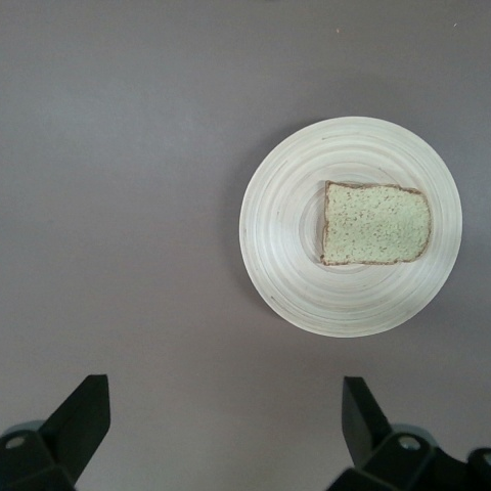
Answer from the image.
<question>I need the distance from the fingertips to the plate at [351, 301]. I need it in centimetres. Roughly is fine.</question>
<answer>44 cm</answer>
<question>how much do i slide the jaws over and up or down so they're lined up on the slice
I need it in centimetres. Roughly is fine.</question>
<answer>right 18 cm and up 6 cm</answer>
<question>How far ahead of the fingertips is the slice, measured along the gripper's pointing direction (centimetres)? Roughly is fine.</question>
<answer>39 cm</answer>
